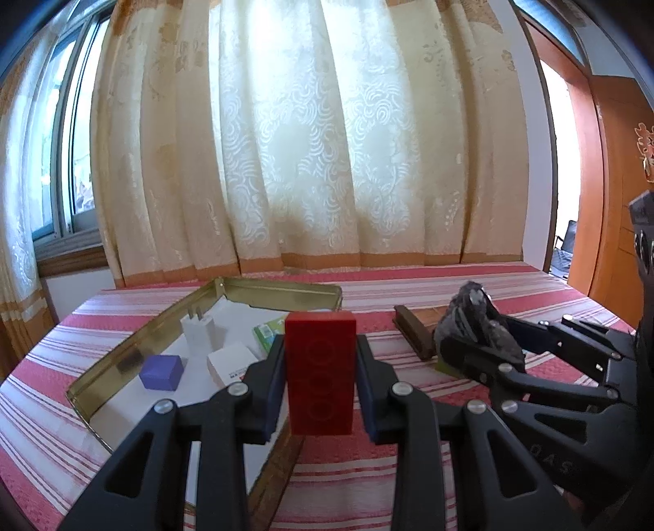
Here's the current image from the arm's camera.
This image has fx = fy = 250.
What is the distance between the camera and point (190,136)? 0.360 metres
What is the distance between the camera and point (424,80)? 0.367 metres
What is the distance between the camera and the gold tin at pixel (282,291)? 0.345 metres
What is the distance between the camera and the upright red block at pixel (320,374)? 0.106 metres
